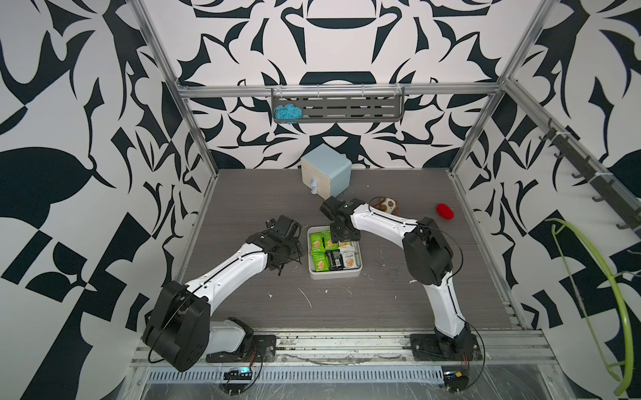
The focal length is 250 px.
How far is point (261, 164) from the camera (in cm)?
124.5
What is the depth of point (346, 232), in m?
0.799
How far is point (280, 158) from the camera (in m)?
1.213
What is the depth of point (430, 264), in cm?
55.0
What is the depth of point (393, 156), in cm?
121.6
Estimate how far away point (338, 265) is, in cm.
88.8
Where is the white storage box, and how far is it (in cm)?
(314, 274), 85.7 cm
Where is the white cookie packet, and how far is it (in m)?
(347, 254), 0.915 m
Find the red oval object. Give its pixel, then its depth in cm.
(446, 211), 107.2 cm
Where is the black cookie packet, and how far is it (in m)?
(334, 258), 0.904 m
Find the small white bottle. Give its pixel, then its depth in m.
(314, 182), 1.062 m
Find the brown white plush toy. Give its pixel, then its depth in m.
(389, 205), 1.050 m
